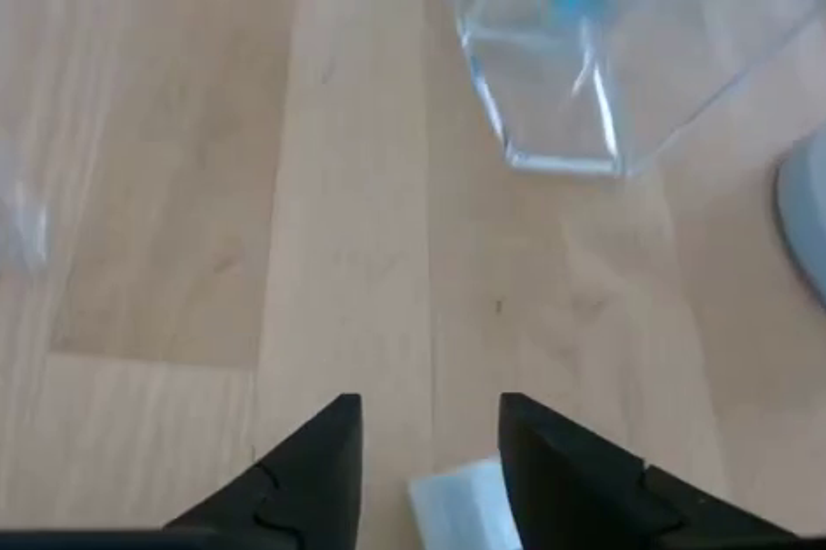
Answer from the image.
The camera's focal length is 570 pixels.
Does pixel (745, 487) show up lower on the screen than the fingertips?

yes

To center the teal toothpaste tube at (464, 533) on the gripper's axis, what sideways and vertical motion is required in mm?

right: 9 millimeters, then down: 33 millimeters

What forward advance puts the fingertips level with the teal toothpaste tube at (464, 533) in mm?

5 millimeters

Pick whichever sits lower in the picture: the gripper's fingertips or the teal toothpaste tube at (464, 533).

the teal toothpaste tube at (464, 533)

